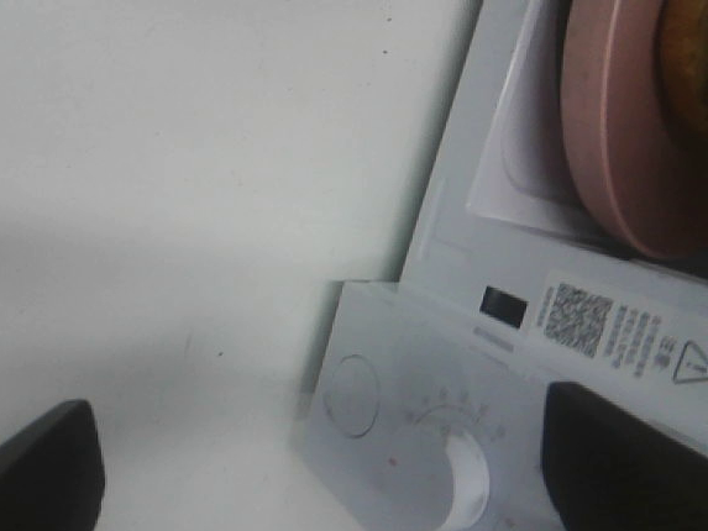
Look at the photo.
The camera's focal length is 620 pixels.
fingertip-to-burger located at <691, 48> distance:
26.9 cm
